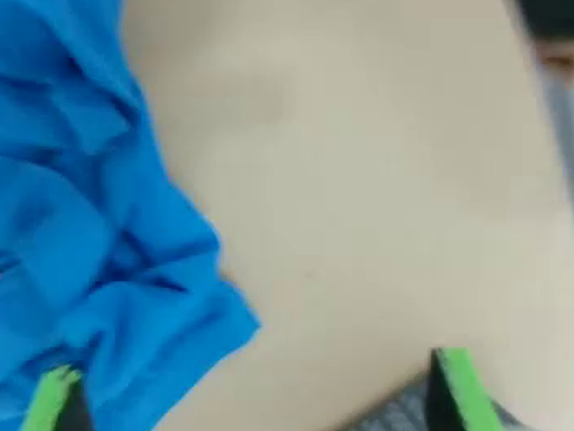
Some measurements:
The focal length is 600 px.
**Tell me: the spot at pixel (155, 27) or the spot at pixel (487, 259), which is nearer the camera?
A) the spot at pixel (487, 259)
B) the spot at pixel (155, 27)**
B) the spot at pixel (155, 27)

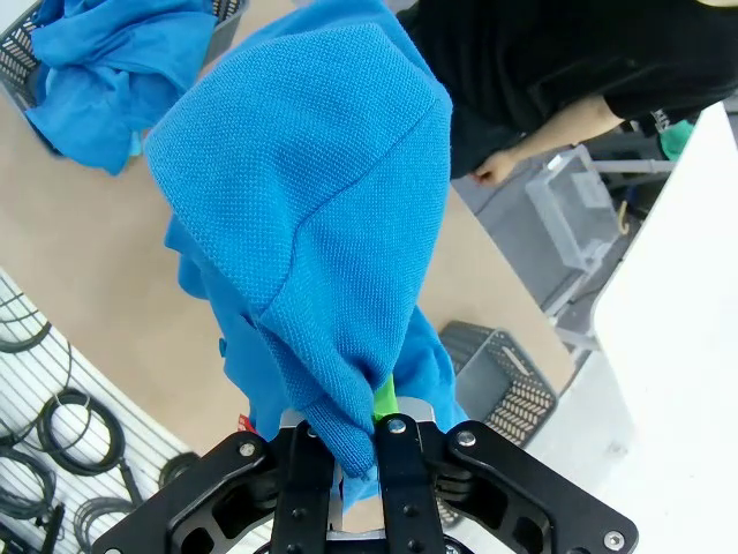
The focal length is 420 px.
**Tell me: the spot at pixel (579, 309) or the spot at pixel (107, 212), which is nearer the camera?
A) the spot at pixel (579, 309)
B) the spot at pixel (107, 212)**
B) the spot at pixel (107, 212)

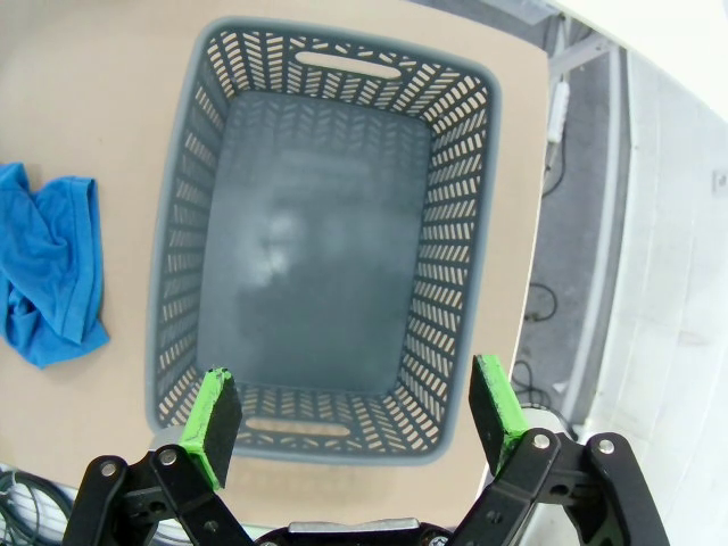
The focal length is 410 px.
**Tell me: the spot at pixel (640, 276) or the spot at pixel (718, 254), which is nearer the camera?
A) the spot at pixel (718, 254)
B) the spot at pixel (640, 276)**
A) the spot at pixel (718, 254)

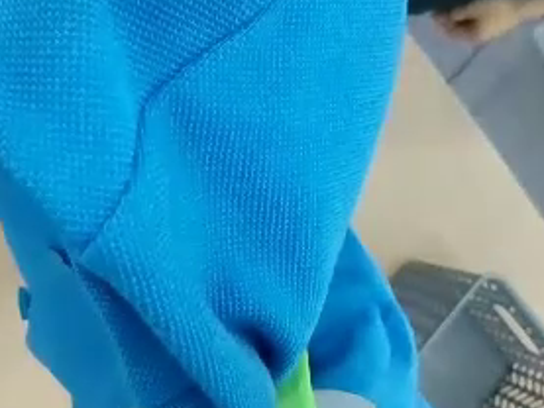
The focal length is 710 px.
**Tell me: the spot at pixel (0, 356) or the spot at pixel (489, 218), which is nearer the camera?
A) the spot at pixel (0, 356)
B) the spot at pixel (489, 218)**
A) the spot at pixel (0, 356)

